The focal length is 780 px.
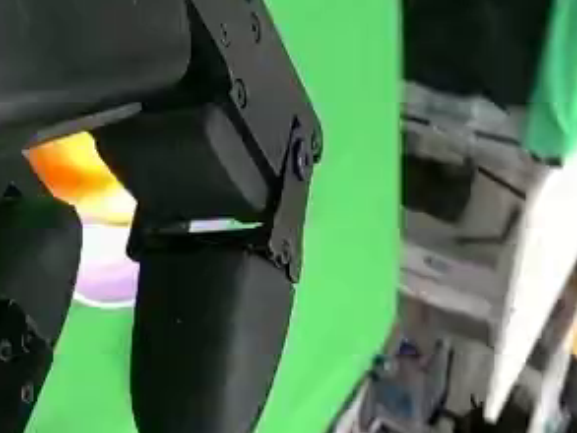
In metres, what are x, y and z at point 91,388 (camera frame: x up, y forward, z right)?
(-0.102, 0.444, -0.116)

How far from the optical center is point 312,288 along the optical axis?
700mm

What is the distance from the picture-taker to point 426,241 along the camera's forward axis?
5.481 feet

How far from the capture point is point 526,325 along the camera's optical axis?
1626 millimetres

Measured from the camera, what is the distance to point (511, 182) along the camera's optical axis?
12.152ft

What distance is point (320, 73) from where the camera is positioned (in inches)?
23.66

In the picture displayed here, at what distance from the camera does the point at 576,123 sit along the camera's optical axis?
1.101m

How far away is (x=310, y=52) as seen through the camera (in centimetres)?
57.8

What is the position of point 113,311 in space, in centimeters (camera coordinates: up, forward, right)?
(-5.6, 44.5, -10.3)

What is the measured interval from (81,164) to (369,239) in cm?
47.1

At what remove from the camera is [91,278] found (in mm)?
400

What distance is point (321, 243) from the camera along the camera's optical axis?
69.4 cm

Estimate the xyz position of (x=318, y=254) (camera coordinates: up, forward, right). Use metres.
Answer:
(-0.035, 0.692, 0.025)
